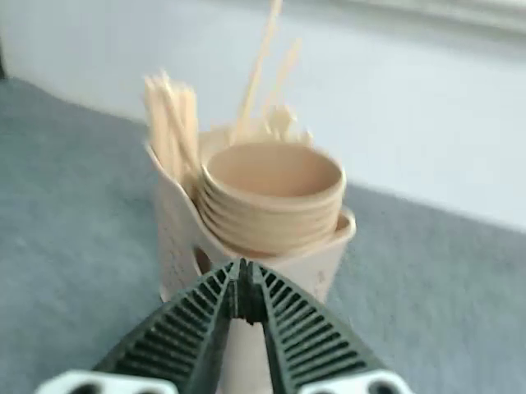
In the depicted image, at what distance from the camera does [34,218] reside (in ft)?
1.271

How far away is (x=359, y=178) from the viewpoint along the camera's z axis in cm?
53.6

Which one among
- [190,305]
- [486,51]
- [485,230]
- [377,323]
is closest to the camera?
[190,305]

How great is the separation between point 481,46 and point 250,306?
0.422m

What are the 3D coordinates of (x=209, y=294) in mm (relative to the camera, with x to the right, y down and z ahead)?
(-19, 29, 108)

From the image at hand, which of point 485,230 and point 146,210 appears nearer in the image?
point 146,210

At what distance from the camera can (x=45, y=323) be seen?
29.3 centimetres

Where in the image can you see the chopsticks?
(171, 108)

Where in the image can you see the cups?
[272,195]

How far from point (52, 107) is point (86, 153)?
0.164m

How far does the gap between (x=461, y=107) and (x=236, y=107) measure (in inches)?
11.96

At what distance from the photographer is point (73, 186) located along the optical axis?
0.440 m

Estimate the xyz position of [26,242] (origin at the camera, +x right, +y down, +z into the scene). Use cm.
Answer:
(-23.8, 4.4, 35.9)

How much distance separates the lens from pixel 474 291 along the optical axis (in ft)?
1.249

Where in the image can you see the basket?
[175, 238]

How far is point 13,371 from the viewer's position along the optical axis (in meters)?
0.259

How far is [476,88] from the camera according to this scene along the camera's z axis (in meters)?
0.431

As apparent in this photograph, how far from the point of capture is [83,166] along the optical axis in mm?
475

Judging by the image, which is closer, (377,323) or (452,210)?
(377,323)

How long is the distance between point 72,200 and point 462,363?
421 mm
